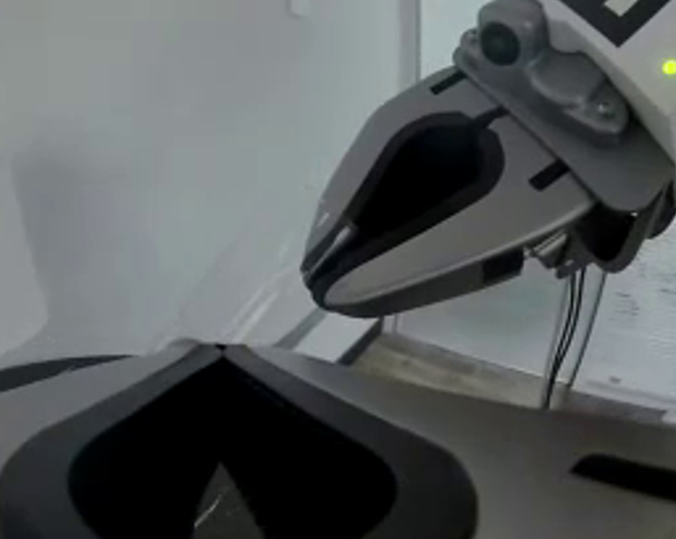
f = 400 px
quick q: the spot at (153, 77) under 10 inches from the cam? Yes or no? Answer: No.
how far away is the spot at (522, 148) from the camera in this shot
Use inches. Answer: 5.6 inches.
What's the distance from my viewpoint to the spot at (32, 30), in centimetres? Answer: 39.7 centimetres.
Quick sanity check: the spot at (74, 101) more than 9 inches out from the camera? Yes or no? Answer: Yes.
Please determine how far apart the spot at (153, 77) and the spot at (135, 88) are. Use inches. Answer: 1.8 inches.
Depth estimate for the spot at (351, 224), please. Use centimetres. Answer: 16.0 centimetres.
